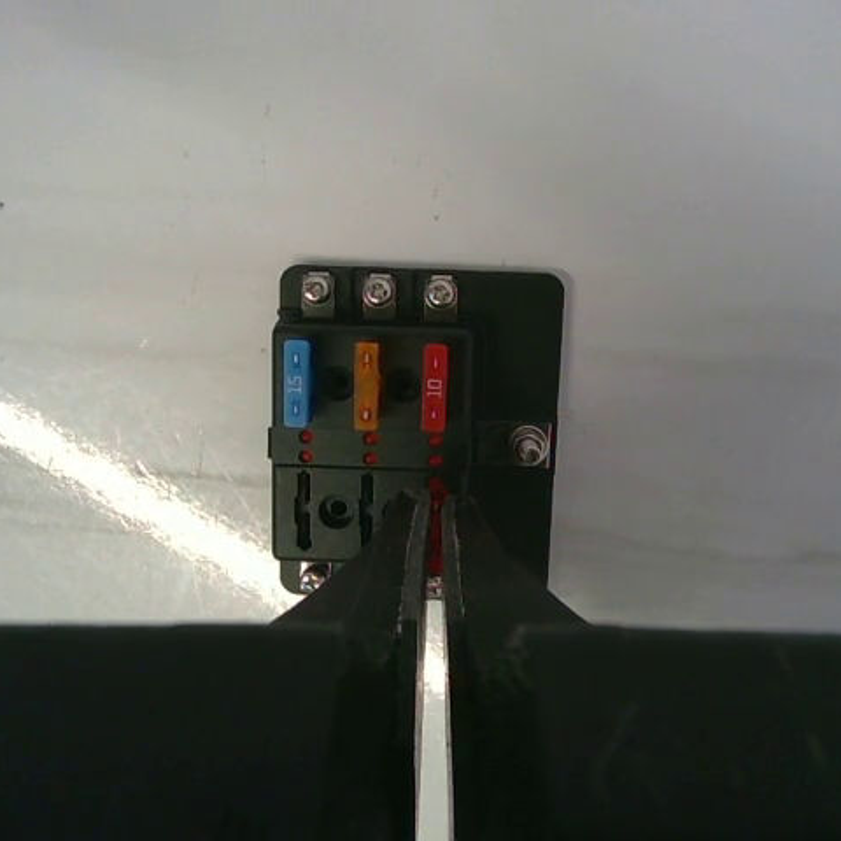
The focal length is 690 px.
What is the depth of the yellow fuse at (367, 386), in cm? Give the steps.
Actual span ≈ 2.1 cm
Edge pixels: (367, 342), (367, 430)
Span in pixels = 430 - 342 = 88 px
Distance = focal length · actual span / span in pixels = 690 · 2.1 / 88 = 16.5 cm
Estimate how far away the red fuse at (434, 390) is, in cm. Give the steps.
Actual span ≈ 2.1 cm
Edge pixels: (433, 432), (436, 344)
Span in pixels = √((436 - 433)² + (432 - 344)²) = 88 px
Distance = focal length · actual span / span in pixels = 690 · 2.1 / 88 = 16.5 cm
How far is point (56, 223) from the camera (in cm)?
17.4
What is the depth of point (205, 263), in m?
0.174
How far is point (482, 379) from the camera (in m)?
0.171
